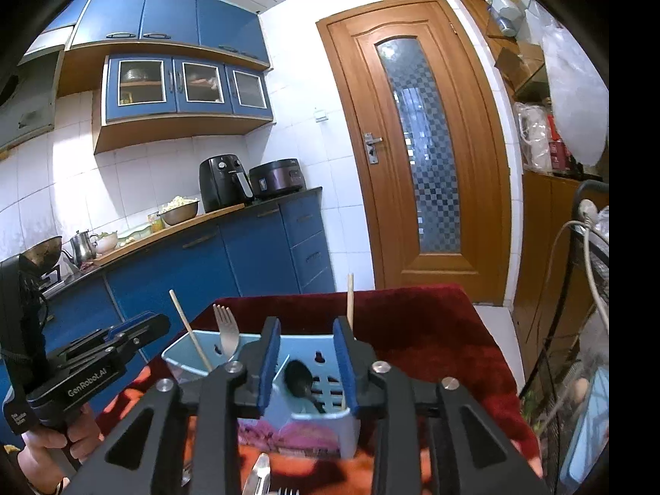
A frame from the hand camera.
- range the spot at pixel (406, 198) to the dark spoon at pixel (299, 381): 121 cm.
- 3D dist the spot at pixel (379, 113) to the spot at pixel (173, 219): 117 cm.
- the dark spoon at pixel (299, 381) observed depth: 20 cm.
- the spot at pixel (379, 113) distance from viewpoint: 103 cm.
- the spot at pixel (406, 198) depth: 116 cm.
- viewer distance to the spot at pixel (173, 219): 89 cm.
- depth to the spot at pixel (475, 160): 86 cm.
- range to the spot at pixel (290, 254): 121 cm.
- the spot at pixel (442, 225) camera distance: 111 cm.
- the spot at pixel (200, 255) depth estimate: 76 cm.
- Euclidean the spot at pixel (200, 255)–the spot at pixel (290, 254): 53 cm.
